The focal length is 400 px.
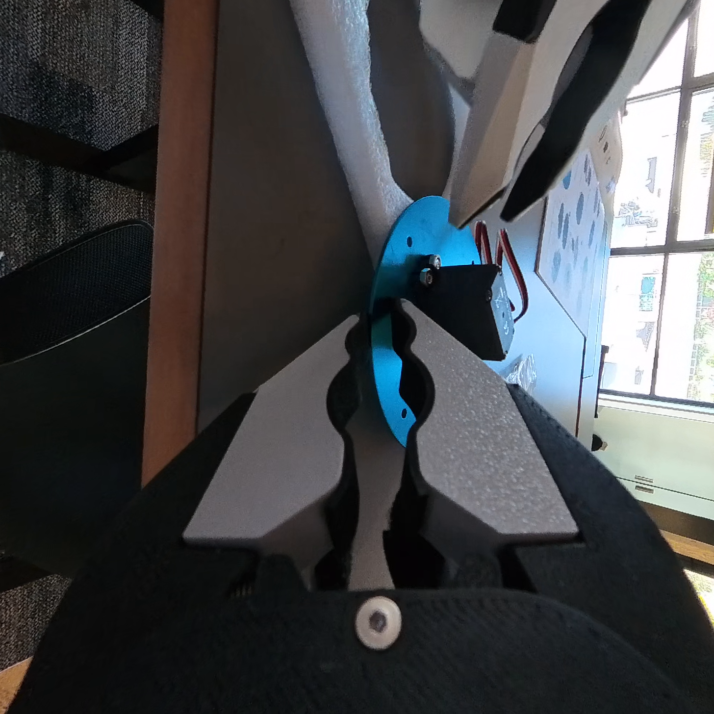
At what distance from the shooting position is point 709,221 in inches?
107.11

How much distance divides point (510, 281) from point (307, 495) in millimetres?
271

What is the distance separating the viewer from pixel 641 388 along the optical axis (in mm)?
3060

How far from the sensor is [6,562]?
3.205 ft

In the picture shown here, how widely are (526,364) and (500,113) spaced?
0.26 metres

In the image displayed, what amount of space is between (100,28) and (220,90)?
1.27 meters

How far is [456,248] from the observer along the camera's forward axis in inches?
7.41

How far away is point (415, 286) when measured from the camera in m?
0.16

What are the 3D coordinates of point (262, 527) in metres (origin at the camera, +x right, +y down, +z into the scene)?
(-0.015, 0.028, 0.067)

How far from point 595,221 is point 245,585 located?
61.5 cm

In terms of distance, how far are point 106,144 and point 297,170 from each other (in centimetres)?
117.7

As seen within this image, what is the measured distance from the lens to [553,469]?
7.3 centimetres

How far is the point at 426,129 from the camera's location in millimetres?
184

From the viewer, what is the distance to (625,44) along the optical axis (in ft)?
0.41

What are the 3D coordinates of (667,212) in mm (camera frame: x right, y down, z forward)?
(2450, -1145, 2885)

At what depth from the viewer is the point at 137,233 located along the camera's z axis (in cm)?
49.6

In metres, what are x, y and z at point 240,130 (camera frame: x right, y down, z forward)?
(-0.032, -0.065, 0.114)

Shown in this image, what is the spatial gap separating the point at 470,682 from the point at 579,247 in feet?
1.73
